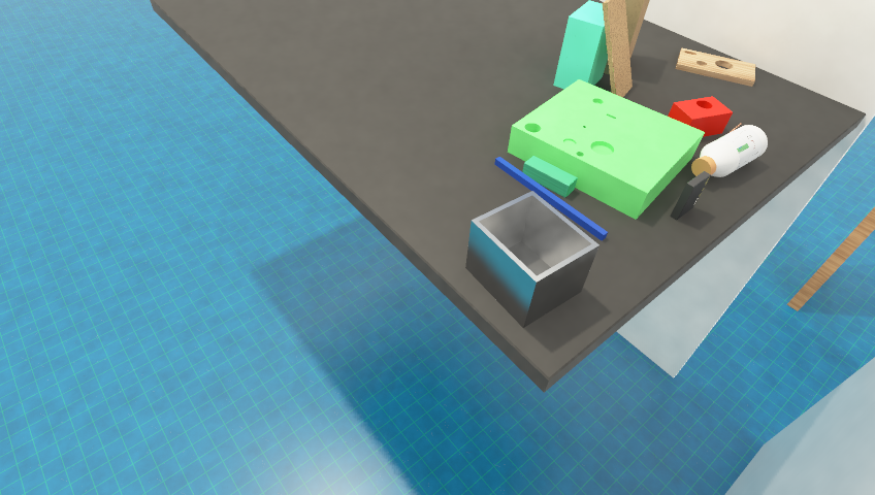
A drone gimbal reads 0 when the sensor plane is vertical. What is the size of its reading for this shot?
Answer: about 47 deg
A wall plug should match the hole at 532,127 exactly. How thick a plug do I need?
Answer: about 2.4 centimeters
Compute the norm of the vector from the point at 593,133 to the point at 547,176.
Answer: about 10.4 centimeters
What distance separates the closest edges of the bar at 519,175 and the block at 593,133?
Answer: about 3.0 centimeters
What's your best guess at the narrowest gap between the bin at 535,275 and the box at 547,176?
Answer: about 10.8 centimeters
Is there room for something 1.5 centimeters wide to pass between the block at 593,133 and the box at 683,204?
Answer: yes
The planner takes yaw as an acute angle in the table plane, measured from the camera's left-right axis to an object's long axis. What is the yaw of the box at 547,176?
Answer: about 41 deg
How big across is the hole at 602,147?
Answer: about 3.3 centimeters
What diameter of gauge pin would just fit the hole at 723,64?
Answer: about 3.4 centimeters
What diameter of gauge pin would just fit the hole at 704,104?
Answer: about 2.5 centimeters
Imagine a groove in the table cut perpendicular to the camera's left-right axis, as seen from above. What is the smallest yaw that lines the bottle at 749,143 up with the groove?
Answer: about 53 deg
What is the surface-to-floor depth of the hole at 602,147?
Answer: about 0.7 centimeters
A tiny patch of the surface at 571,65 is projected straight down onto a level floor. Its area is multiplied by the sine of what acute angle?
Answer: about 0 deg
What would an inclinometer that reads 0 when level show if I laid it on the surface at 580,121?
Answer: about 1 deg
